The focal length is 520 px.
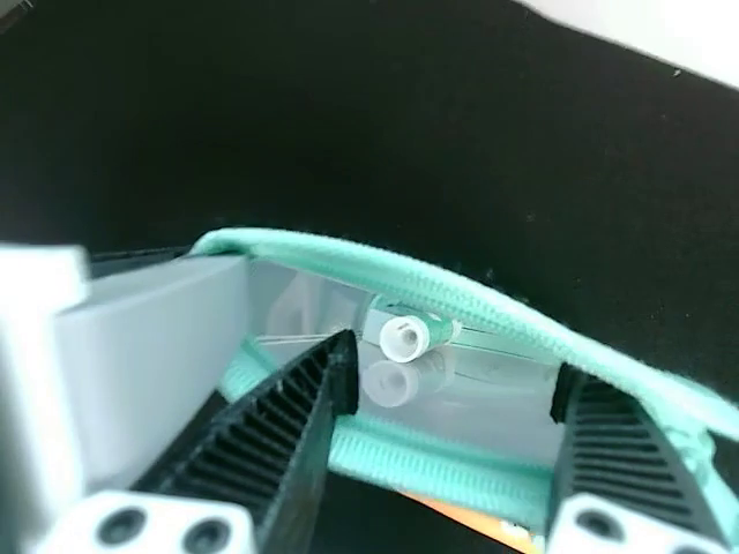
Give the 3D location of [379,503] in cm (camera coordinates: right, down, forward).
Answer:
(0.7, 13.5, 30.1)

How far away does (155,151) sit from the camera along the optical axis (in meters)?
0.437

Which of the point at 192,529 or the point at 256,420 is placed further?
the point at 256,420

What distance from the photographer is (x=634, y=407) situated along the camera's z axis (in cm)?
10.6

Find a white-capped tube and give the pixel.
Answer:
(404, 337)

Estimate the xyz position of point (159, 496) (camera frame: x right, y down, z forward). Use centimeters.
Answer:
(-3.0, 3.4, 7.7)

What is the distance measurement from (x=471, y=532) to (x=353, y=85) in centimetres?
30.2

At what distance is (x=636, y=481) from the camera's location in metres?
0.083

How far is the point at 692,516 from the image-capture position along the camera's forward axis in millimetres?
76

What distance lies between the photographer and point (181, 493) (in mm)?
82

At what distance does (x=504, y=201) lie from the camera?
0.338 meters

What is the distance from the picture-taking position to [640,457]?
0.295ft

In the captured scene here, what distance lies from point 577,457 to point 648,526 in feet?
0.070

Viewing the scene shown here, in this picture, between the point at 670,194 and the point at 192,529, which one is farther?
the point at 670,194

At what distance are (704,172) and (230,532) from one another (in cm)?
33.8

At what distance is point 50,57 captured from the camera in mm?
498

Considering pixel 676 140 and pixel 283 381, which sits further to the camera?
pixel 676 140

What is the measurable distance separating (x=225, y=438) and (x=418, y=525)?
0.779 feet
